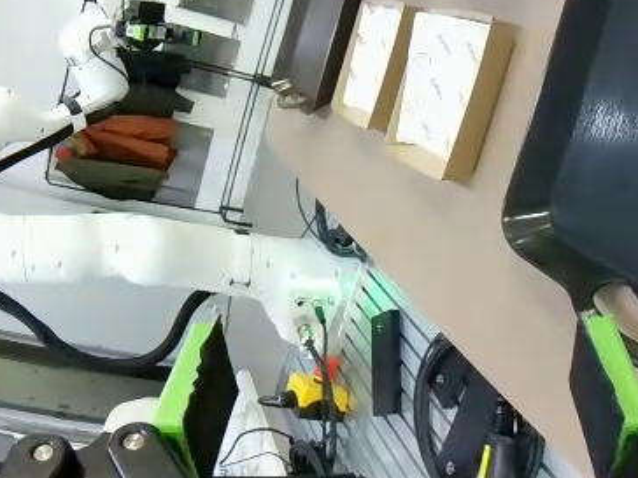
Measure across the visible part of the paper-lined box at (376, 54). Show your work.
Physical span ≈ 14.9 cm
Edges: (358, 125), (391, 2)
Apparent span = √((391 - 358)² + (125 - 2)²) = 127 px
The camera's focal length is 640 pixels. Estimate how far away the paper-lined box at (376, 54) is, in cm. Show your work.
Distance = focal length × physical span / apparent span = 640 × 14.9 / 127 = 75.1 cm
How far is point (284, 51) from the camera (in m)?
1.111
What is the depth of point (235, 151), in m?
4.407
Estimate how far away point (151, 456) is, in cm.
9.1
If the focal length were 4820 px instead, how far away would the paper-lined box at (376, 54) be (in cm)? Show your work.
Distance = focal length × physical span / apparent span = 4820 × 14.9 / 127 = 565.5 cm
